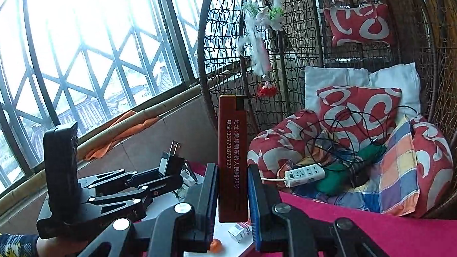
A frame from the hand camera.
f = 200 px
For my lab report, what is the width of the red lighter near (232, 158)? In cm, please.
1.6 cm
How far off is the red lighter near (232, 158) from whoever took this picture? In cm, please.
11.7 cm
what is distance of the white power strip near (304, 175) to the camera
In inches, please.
23.1 in
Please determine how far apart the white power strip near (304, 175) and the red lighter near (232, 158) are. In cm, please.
54.6 cm
